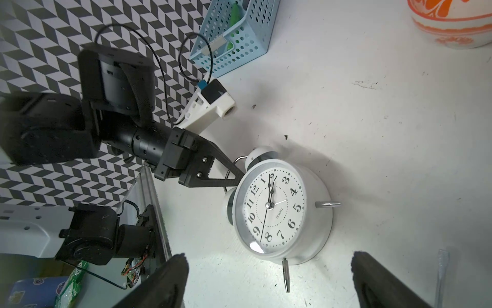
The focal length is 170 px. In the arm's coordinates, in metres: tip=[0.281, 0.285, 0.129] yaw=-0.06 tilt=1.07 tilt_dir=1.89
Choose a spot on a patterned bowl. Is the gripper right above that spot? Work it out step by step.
Patterned bowl: pixel (453, 22)
Spot straight below the gripper: (325, 260)
Gap right in the picture ≈ 0.147 m
Gap up in the picture ≈ 0.165 m
Picture right, in the arm's axes = (cos(yaw), sin(yaw)) = (cos(-0.06), sin(-0.06)) = (0.998, -0.060)
Picture up, in the arm's axes = (-sin(yaw), cos(yaw)) = (0.060, 0.998)
Move = gap right * picture right + gap up * picture up = 0.147 * (0.998, -0.060) + 0.165 * (0.060, 0.998) = (0.157, 0.156) m
Target = tip + move = (0.281, 0.285) + (0.157, 0.156) = (0.438, 0.441) m
Distance to move = sqrt(0.157^2 + 0.156^2) = 0.221 m
Lined up (within 0.02 m)? 0.221 >= 0.02, so no
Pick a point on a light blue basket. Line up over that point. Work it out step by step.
Light blue basket: pixel (250, 34)
Spot straight below the gripper: (325, 260)
Gap right in the picture ≈ -0.066 m
Gap up in the picture ≈ 0.364 m
Picture right, in the arm's axes = (cos(yaw), sin(yaw)) = (cos(-0.06), sin(-0.06)) = (0.998, -0.060)
Picture up, in the arm's axes = (-sin(yaw), cos(yaw)) = (0.060, 0.998)
Move = gap right * picture right + gap up * picture up = -0.066 * (0.998, -0.060) + 0.364 * (0.060, 0.998) = (-0.044, 0.367) m
Target = tip + move = (0.281, 0.285) + (-0.044, 0.367) = (0.237, 0.652) m
Distance to move = sqrt((-0.044)^2 + 0.367^2) = 0.370 m
Lined up before the move (within 0.02 m)? 0.370 >= 0.02, so no
